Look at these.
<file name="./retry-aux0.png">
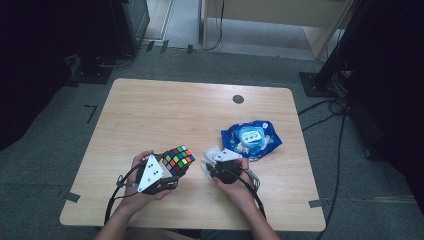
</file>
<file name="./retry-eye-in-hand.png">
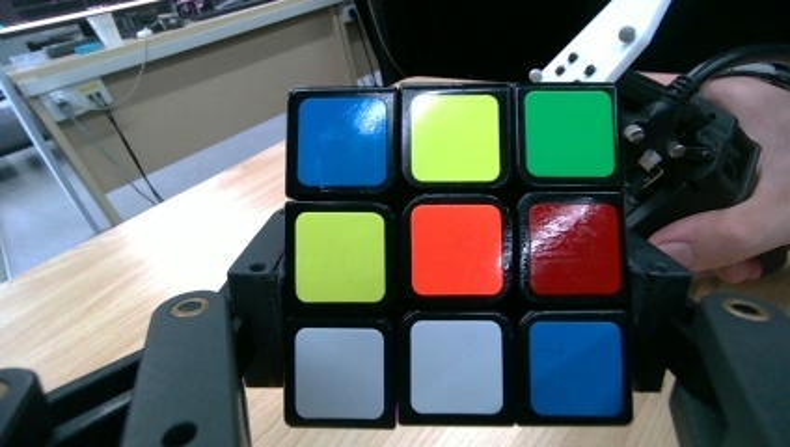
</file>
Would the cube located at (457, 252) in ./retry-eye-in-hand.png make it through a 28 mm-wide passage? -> No
